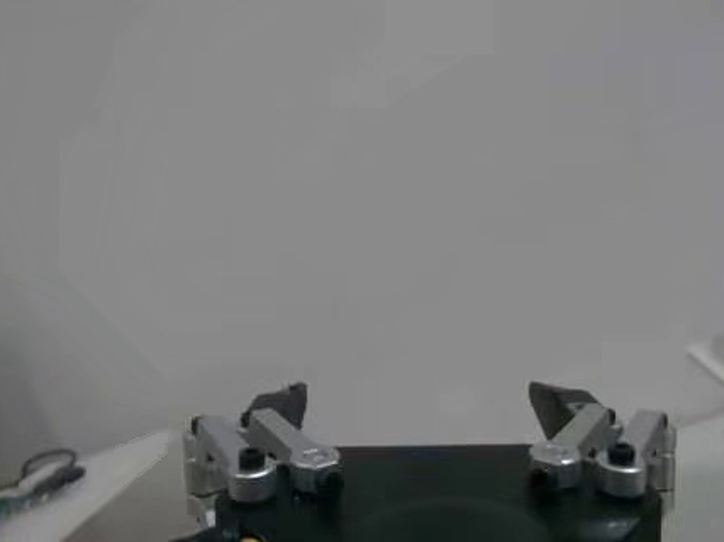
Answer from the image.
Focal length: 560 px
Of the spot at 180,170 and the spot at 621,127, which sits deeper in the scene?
Probably the spot at 180,170.
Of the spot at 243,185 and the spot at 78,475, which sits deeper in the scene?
Probably the spot at 243,185.
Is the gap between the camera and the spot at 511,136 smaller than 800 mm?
yes
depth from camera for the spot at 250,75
635 mm or so.
